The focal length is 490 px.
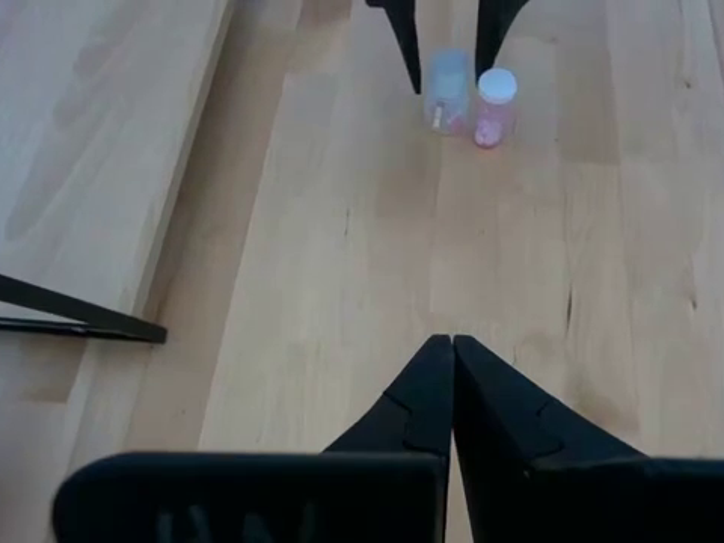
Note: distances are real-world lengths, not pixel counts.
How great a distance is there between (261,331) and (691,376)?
0.29 metres

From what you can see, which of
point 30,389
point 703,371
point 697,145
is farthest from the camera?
point 697,145

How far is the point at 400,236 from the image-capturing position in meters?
0.37

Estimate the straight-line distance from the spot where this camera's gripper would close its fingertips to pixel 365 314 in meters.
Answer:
0.24

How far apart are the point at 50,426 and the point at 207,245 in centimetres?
15.6

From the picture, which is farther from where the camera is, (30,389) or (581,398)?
(30,389)

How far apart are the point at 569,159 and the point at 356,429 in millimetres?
370

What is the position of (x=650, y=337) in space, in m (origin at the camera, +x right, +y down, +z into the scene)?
(0.199, 0.045, 0.318)

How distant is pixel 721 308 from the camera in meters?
0.32

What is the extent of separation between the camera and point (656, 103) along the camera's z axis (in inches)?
15.36

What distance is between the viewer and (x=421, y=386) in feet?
0.25

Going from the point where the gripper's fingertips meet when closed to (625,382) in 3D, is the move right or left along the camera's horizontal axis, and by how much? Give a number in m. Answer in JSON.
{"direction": "right", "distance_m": 0.155}

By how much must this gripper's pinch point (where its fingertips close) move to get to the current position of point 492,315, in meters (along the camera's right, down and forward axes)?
(0.071, 0.011, 0.228)

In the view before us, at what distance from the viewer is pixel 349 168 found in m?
0.39

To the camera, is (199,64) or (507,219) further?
(199,64)

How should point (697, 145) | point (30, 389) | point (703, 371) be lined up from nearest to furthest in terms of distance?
point (703, 371) < point (30, 389) < point (697, 145)

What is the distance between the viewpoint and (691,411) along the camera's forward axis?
0.976 feet

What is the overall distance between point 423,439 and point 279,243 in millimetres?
322

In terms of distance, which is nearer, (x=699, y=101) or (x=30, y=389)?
(x=30, y=389)

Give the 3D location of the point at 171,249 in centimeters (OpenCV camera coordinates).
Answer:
(-14.2, -1.6, 38.0)

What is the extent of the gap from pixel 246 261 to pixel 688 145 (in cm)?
36.2

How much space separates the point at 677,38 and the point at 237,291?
44.1 centimetres

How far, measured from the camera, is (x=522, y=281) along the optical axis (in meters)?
0.34

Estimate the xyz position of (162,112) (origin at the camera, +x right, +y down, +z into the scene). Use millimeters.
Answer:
(-145, -116, 371)

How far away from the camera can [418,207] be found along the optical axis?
0.37 metres

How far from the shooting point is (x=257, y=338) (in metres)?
0.35

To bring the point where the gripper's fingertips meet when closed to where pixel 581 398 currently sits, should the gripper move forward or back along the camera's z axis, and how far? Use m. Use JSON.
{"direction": "forward", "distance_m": 0.200}
